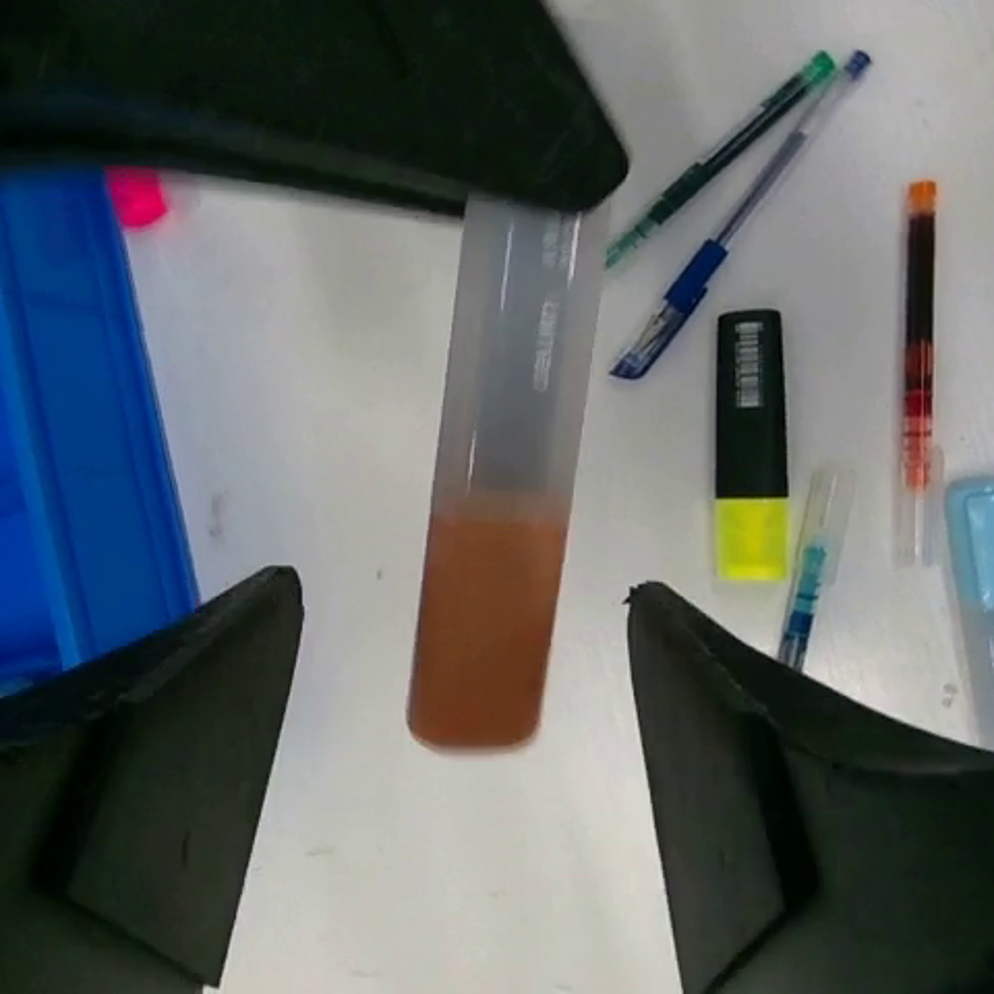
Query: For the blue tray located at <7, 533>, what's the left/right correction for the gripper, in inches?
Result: left: 10.7 inches
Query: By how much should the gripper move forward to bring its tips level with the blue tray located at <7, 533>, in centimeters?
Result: about 19.3 centimeters
